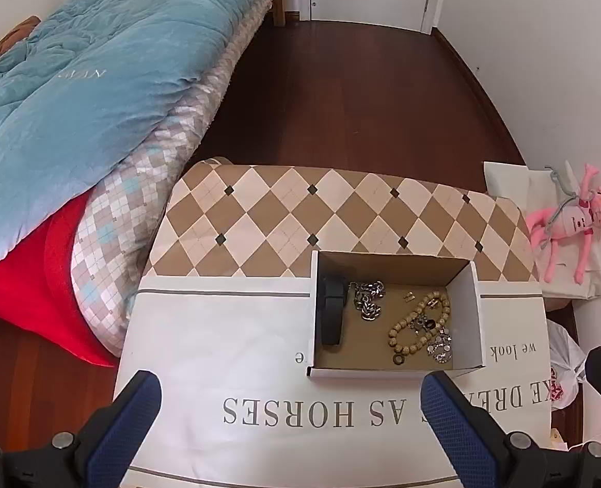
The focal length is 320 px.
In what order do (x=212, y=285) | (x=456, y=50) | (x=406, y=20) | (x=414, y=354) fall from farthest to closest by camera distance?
(x=406, y=20), (x=456, y=50), (x=212, y=285), (x=414, y=354)

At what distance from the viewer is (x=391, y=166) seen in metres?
1.12

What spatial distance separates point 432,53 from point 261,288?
2.07m

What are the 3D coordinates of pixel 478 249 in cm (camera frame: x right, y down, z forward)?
(26.1, 0.2, 41.4)

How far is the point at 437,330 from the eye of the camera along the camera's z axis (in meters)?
0.35

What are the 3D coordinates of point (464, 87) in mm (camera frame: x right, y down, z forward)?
(930, -917, 1474)

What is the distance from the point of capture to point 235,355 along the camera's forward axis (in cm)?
34.3

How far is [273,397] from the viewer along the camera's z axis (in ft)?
1.04

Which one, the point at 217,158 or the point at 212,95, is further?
the point at 212,95

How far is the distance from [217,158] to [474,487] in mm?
621

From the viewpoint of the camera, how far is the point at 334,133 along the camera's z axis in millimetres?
1209

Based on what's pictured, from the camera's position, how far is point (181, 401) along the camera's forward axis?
313mm

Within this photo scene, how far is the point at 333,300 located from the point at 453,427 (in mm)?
244

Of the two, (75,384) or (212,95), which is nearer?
(212,95)

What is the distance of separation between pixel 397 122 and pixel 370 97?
0.20 metres

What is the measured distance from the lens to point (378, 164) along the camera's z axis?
1.13 m

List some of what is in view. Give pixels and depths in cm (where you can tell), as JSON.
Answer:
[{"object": "open cardboard box", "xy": [475, 312], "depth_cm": 30.0}, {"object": "silver chain", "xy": [368, 298]}, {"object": "tabletop", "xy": [234, 343], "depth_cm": 35.0}, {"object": "black band", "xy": [332, 311]}, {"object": "wooden bead bracelet", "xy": [417, 325]}]

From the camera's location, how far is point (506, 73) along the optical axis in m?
1.08
